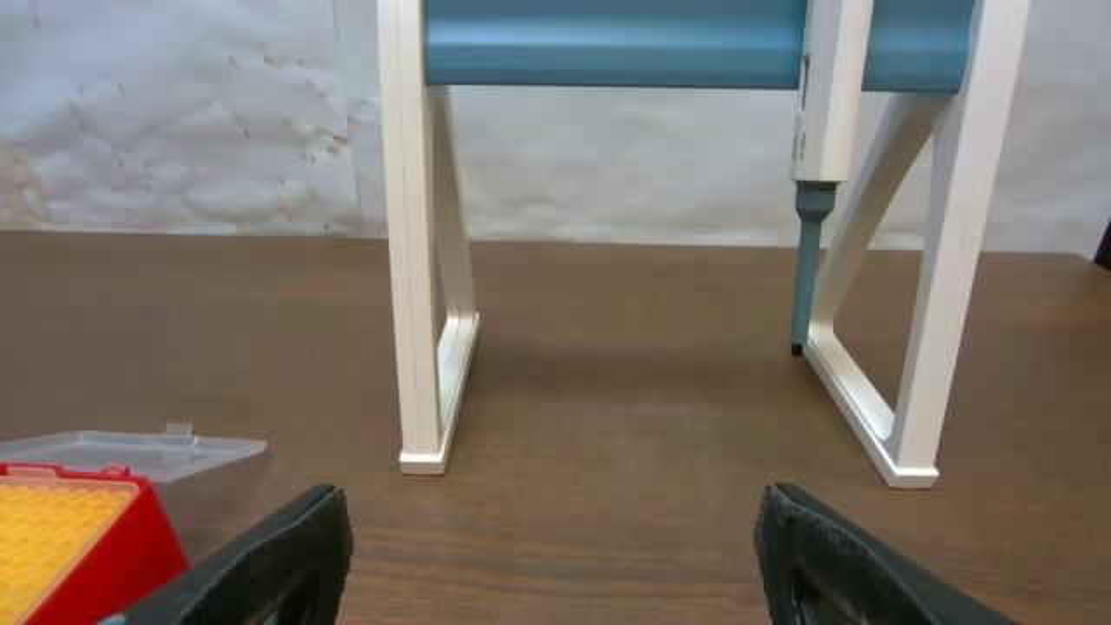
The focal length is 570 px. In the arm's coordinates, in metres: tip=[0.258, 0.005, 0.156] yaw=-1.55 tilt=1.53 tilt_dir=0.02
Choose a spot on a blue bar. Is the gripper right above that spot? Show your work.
Blue bar: at (716, 44)
Where the gripper would land: below the image
Error right in the image ≈ 0.073 m
Error up in the image ≈ 0.240 m
Image right, in the arm's axes = (cos(yaw), sin(yaw)) = (cos(-1.55), sin(-1.55)) = (0.021, -1.000)
Image up, in the arm's axes = (-sin(yaw), cos(yaw)) = (1.000, 0.021)
Move = error right × image right + error up × image up = 0.073 × (0.021, -1.000) + 0.240 × (1.000, 0.021) = (0.242, -0.068) m
Target = tip + move = (0.258, 0.005) + (0.242, -0.068) = (0.500, -0.063) m
Distance to move = √(0.242² + (-0.068)²) = 0.251 m
Lined up (within 0.02 m)? 0.251 ≥ 0.02, so no
